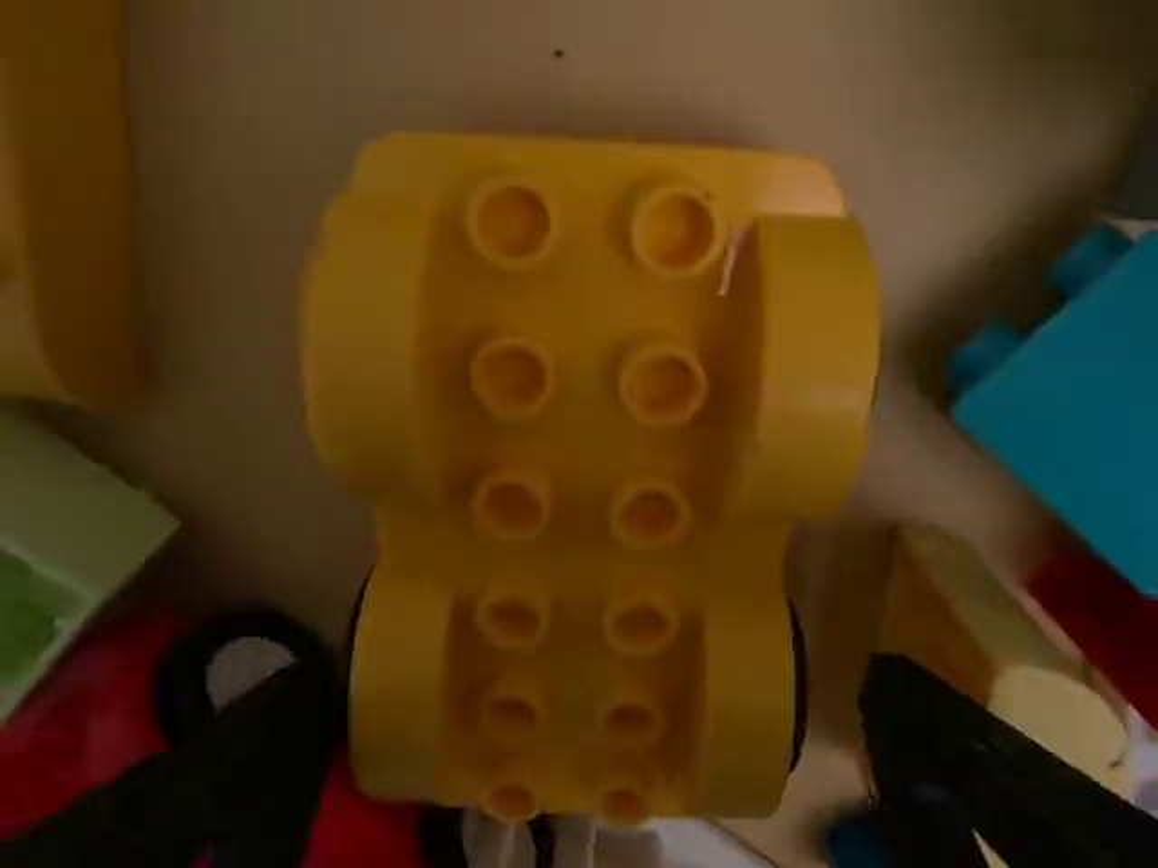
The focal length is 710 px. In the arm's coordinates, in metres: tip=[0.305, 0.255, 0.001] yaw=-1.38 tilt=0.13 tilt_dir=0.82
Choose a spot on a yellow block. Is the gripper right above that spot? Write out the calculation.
Yellow block: pixel (592, 357)
Where the gripper would land: (598, 697)
Gap right in the image ≈ 0.000 m
Gap up in the image ≈ 0.047 m
Image right, in the arm's axes = (cos(yaw), sin(yaw)) = (cos(-1.38), sin(-1.38)) = (0.190, -0.982)
Image up, in the arm's axes = (-sin(yaw), cos(yaw)) = (0.982, 0.190)
Move = gap right × image right + gap up × image up = 0.000 × (0.190, -0.982) + 0.047 × (0.982, 0.190) = (0.046, 0.009) m
New position = tip + move = (0.305, 0.255) + (0.046, 0.009) = (0.351, 0.264) m
Length of the move = √(0.046² + 0.009²) = 0.047 m
Lined up (within 0.02 m)? 0.047 ≥ 0.02, so no
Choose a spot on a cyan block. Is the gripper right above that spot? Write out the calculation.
Cyan block: pixel (1068, 411)
Where the gripper would land: (598, 697)
Gap right in the image ≈ 0.054 m
Gap up in the image ≈ 0.039 m
Image right, in the arm's axes = (cos(yaw), sin(yaw)) = (cos(-1.38), sin(-1.38)) = (0.190, -0.982)
Image up, in the arm's axes = (-sin(yaw), cos(yaw)) = (0.982, 0.190)
Move = gap right × image right + gap up × image up = 0.054 × (0.190, -0.982) + 0.039 × (0.982, 0.190) = (0.049, -0.046) m
New position = tip + move = (0.305, 0.255) + (0.049, -0.046) = (0.354, 0.209) m
Length of the move = √(0.049² + (-0.046)²) = 0.067 m
Lined up (within 0.02 m)? 0.067 ≥ 0.02, so no
